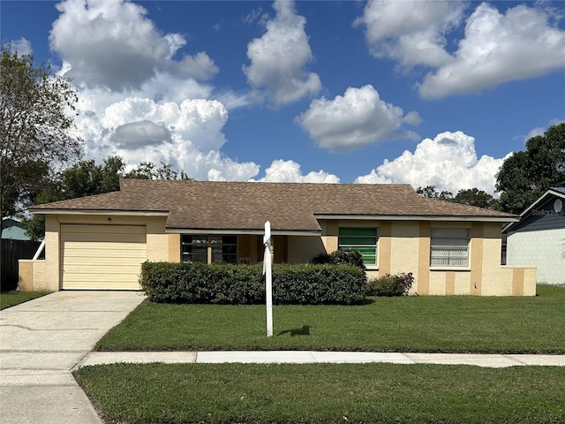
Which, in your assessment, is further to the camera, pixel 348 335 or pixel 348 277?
pixel 348 277

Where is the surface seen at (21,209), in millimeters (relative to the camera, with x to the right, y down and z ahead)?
(-14593, -123, 26500)

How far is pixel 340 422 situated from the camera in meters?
4.86

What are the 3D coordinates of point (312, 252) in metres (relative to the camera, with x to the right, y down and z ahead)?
(1.06, 1.43, 16.92)

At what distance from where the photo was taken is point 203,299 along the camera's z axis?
44.2ft

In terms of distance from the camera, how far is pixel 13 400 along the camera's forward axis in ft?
17.7

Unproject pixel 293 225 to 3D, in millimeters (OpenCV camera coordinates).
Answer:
(356, 442, 15289)

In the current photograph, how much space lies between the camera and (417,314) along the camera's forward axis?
11883 mm

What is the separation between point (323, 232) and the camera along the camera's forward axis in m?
16.9

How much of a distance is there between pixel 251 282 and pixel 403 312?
13.8 ft

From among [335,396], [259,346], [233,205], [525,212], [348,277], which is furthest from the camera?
[525,212]

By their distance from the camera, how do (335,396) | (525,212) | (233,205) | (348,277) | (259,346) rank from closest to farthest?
(335,396)
(259,346)
(348,277)
(233,205)
(525,212)

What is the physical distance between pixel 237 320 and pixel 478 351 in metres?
5.02

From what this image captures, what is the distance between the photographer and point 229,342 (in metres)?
8.25

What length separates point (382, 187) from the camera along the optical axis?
20.1 meters

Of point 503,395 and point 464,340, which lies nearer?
point 503,395

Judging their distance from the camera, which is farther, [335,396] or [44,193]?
[44,193]

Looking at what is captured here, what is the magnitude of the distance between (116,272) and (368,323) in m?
9.71

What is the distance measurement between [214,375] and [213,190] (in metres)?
13.3

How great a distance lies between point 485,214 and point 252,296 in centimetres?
921

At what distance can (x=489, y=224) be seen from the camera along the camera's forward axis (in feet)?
56.5

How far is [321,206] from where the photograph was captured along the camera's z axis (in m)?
17.6

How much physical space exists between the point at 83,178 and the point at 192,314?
84.8ft
